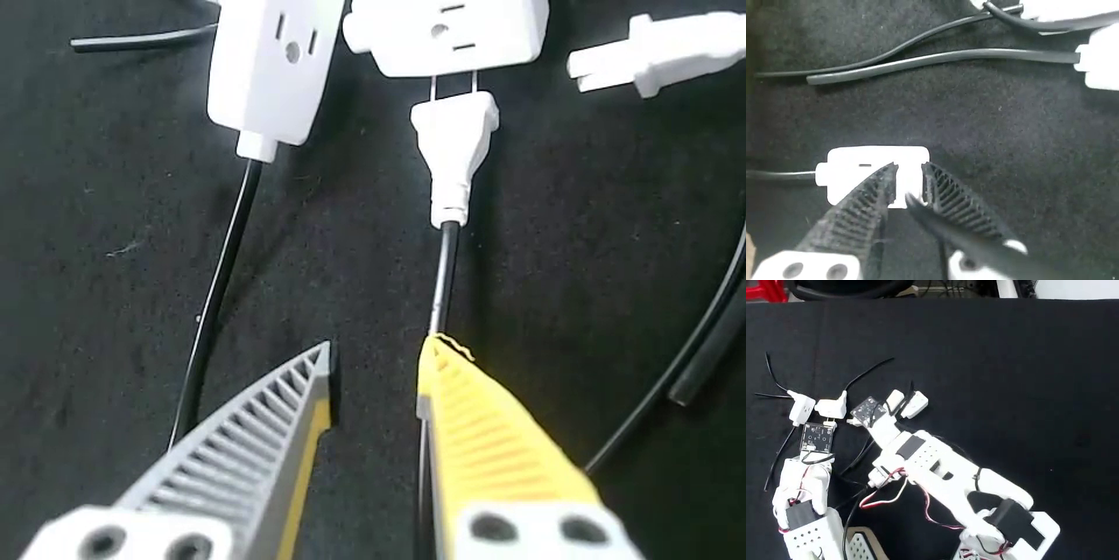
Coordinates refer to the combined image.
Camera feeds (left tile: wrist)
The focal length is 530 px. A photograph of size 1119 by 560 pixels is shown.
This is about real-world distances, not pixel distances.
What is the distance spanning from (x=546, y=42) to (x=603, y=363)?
3.78 inches

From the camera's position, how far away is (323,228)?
0.17 m

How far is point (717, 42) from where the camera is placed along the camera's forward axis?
122mm

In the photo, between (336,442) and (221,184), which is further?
(221,184)

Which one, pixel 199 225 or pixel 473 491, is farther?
pixel 199 225

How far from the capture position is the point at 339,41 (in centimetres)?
18.7

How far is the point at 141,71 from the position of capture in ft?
0.72

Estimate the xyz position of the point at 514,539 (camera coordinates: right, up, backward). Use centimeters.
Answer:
(2.1, -3.6, -7.3)

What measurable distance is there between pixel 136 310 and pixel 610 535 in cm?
17.2

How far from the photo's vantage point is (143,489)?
8.2cm

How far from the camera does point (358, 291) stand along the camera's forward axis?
0.543 feet

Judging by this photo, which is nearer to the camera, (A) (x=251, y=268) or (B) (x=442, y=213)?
(B) (x=442, y=213)

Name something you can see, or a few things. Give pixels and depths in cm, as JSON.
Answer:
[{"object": "white socket", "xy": [447, 30], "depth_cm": 15.0}, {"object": "white two-prong plug", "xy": [458, 136], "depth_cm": 15.0}, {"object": "loose plug", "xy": [653, 54], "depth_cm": 12.7}]

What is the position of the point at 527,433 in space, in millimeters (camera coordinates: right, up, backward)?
(30, -29, -97)

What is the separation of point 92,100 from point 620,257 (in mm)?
215

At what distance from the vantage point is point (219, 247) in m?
0.19

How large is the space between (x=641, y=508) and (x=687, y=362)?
37 mm

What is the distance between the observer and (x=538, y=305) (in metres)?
0.15
